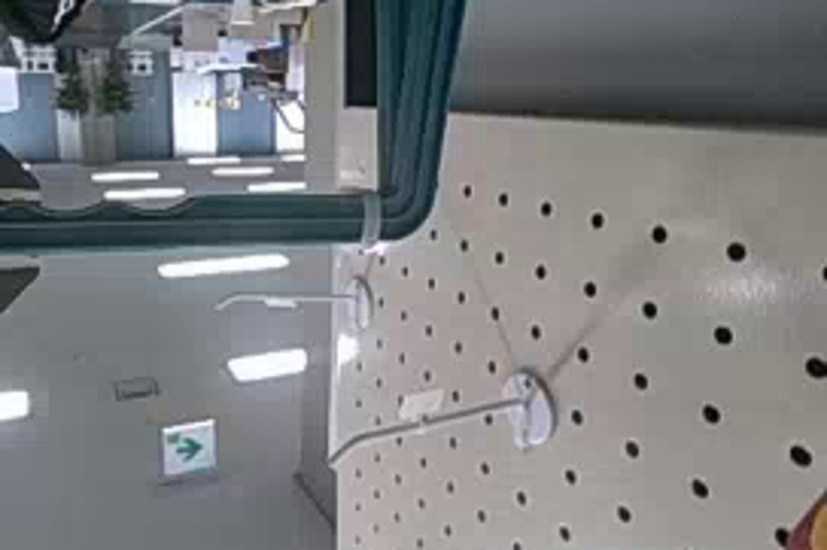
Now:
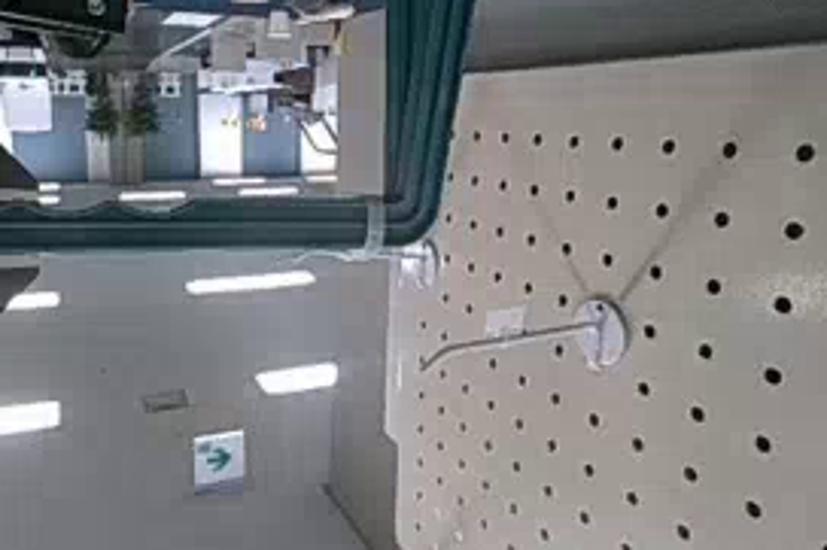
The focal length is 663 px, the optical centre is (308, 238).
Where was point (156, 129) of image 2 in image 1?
[128, 107]
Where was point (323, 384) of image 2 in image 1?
[293, 371]
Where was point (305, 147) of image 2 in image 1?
[280, 126]
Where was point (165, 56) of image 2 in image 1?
[136, 33]
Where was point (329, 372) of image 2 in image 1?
[299, 359]
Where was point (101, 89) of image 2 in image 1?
[71, 67]
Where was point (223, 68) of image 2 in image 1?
[195, 47]
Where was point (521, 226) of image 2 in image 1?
[451, 281]
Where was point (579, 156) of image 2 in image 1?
[508, 216]
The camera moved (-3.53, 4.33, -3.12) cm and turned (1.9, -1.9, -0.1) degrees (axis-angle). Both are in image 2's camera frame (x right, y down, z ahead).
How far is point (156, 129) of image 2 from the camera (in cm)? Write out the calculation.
In image 1: (128, 107)
Lens distortion: small
Without the rotation = (128, 107) rotated by (-1.9, 1.9, 0.1) degrees = (153, 130)
Parallax in x = 153 - 156 = -3 px, too small to triangulate
Depth by eye ≈ 639.3 cm
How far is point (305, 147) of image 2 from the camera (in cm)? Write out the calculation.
In image 1: (280, 126)
Lens distortion: small
Without the rotation = (280, 126) rotated by (-1.9, 1.9, 0.1) degrees = (302, 149)
Parallax in x = 302 - 305 = -3 px, too small to triangulate
Depth by eye ≈ 637.0 cm
